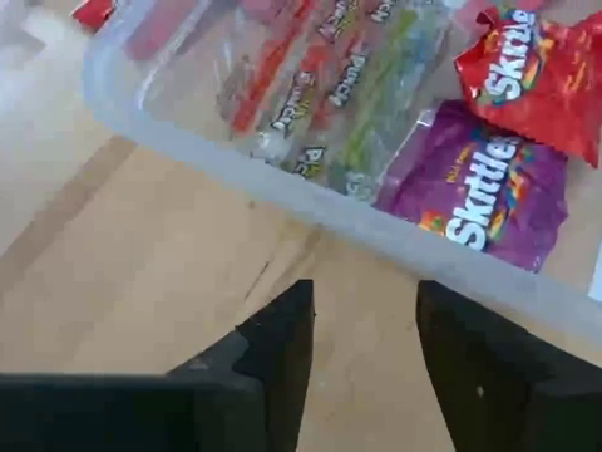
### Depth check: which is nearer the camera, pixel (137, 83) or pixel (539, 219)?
pixel (539, 219)

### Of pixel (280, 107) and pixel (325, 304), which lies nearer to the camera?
pixel (325, 304)

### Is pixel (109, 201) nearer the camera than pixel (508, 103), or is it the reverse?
pixel (508, 103)

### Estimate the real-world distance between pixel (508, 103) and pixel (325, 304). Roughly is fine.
108 mm

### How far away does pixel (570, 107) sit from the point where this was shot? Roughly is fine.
157 mm

